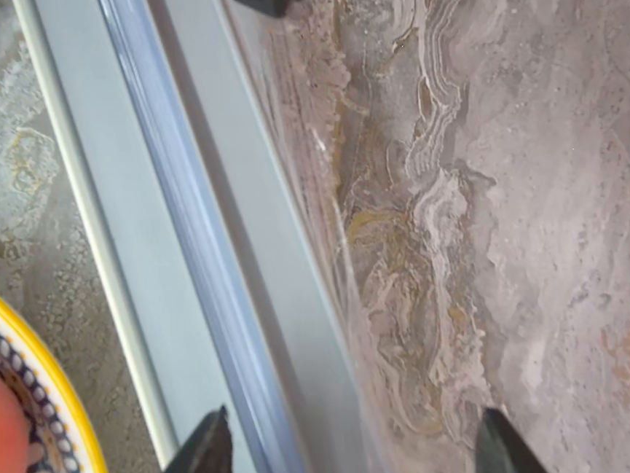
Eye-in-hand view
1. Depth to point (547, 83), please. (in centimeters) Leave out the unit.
19.8
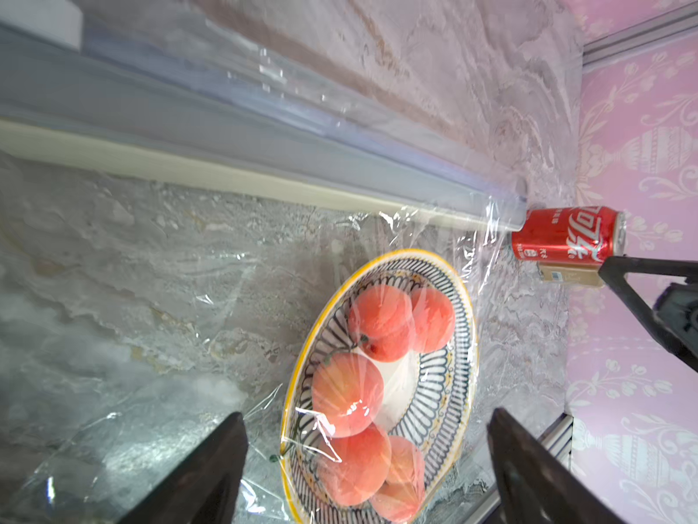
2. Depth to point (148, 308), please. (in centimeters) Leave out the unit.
15.8
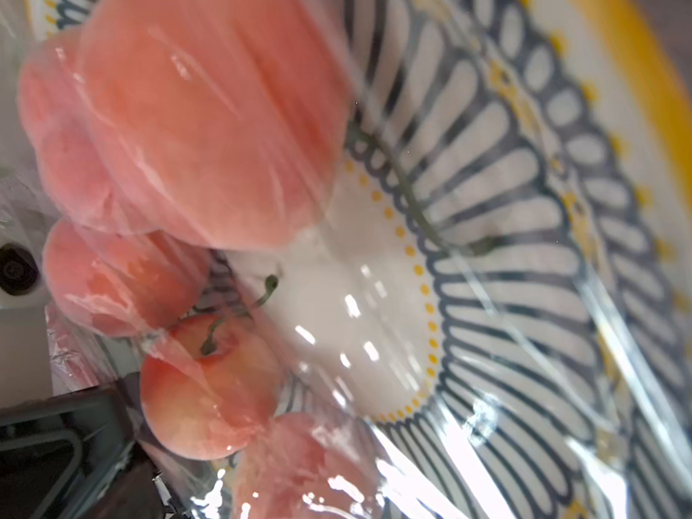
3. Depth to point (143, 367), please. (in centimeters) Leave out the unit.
15.2
